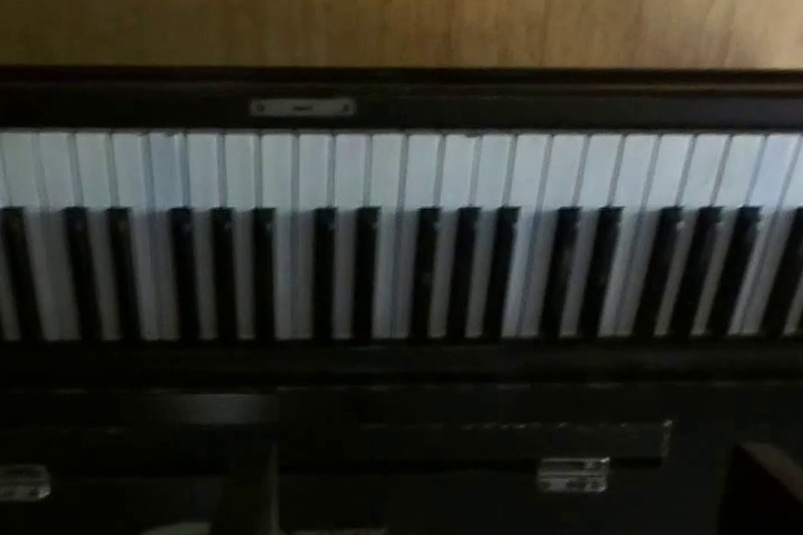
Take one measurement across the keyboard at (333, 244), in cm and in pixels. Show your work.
True size ≈ 17.3 cm
Edges: (333, 343), (334, 84)
Size in pixels = √((334 − 333)² + (343 − 84)²) = 259 px
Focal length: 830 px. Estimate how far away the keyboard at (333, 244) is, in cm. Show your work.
Distance = focal length × true size ÷ size in pixels = 830 × 17.3 ÷ 259 = 55.4 cm
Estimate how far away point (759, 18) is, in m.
1.22
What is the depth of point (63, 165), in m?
0.54
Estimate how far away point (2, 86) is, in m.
0.54
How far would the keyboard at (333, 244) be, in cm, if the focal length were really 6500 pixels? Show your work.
Distance = focal length × true size ÷ size in pixels = 6500 × 17.3 ÷ 259 = 434.2 cm
